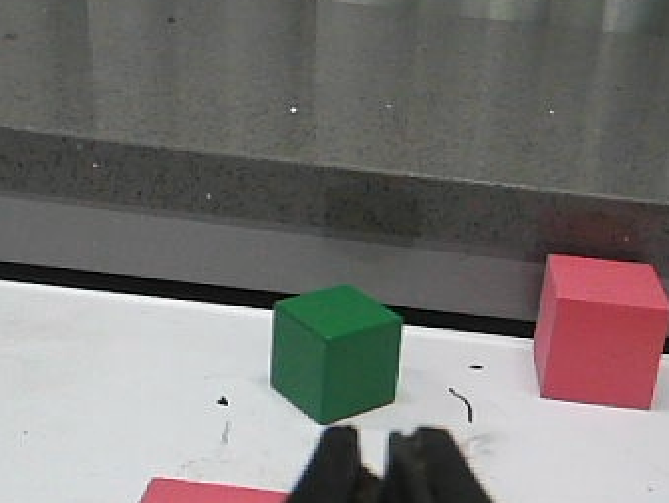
> For this photo, is pixel (648,448) or pixel (84,144) closer to the camera? Answer in a sentence.
Pixel (648,448) is in front.
> For this photo, is pixel (548,166) or pixel (632,372) closer to the camera? Answer in a sentence.
Pixel (632,372) is in front.
> For this photo, is pixel (378,213) or pixel (314,331) closer to the camera? Answer in a sentence.
Pixel (314,331) is in front.
